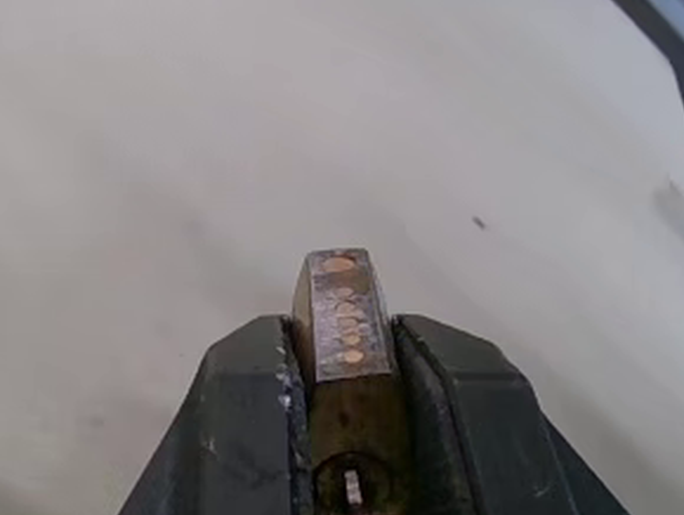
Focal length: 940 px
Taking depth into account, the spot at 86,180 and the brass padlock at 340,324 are seven centimetres apart.
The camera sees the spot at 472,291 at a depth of twenty-three centimetres.
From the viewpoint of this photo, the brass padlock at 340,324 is ten centimetres away.
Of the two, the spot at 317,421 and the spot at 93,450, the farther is the spot at 93,450.
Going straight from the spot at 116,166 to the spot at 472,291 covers ten centimetres.
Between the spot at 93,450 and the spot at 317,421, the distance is four centimetres.
